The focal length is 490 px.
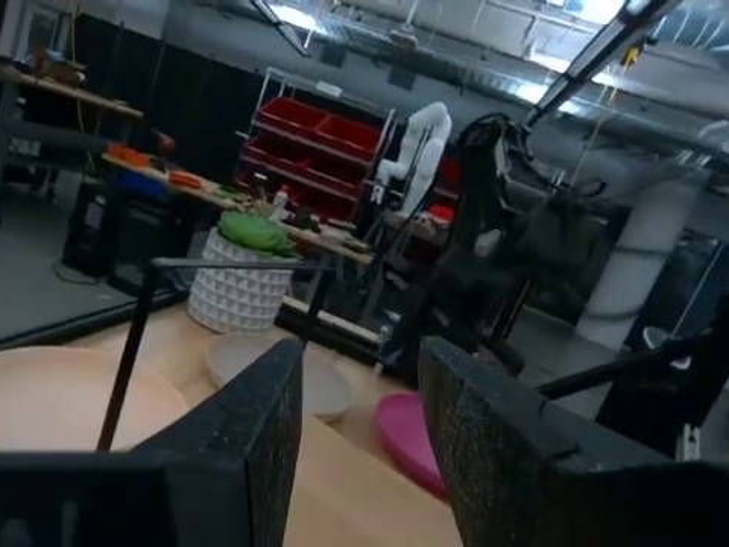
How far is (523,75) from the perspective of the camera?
4294 mm

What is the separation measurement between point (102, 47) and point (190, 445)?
187.47 inches

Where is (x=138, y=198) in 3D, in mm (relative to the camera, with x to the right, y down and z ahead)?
(-1292, -432, 2718)

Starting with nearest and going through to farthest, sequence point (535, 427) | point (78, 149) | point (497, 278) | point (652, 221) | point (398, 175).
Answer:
point (535, 427) → point (497, 278) → point (398, 175) → point (78, 149) → point (652, 221)

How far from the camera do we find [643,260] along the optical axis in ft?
14.455

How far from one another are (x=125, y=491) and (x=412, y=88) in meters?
4.912

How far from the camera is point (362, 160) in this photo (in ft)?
12.610

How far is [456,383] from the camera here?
0.276 feet

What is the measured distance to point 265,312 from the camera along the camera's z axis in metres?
0.685

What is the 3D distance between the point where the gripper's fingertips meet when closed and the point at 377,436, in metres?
0.493

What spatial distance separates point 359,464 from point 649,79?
418.5 cm

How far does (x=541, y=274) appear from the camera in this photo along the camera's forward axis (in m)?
0.500

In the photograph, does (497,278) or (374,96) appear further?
(374,96)

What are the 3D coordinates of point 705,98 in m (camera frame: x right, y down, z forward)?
(2.407, -1.244, 3.671)

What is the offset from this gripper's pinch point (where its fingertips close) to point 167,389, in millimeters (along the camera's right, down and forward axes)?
(-197, 96, 363)

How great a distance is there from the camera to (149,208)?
2.683 m

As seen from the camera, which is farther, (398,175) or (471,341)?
(398,175)

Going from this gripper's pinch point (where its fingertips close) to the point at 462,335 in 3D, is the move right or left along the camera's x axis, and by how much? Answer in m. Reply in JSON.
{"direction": "right", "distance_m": 0.103}

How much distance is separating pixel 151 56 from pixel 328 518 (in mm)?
4411

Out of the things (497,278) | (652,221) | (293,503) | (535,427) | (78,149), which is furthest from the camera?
(652,221)

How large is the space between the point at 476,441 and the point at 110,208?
3.025 meters

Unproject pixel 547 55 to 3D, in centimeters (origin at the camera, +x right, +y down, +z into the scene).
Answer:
(139.1, -166.6, 387.2)

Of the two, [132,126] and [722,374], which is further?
[132,126]

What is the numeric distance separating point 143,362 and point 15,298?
2.182m

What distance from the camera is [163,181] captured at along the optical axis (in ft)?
8.705

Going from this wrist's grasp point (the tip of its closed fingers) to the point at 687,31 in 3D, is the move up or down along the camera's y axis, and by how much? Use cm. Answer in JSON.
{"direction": "up", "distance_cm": 146.1}

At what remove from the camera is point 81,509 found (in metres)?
0.033
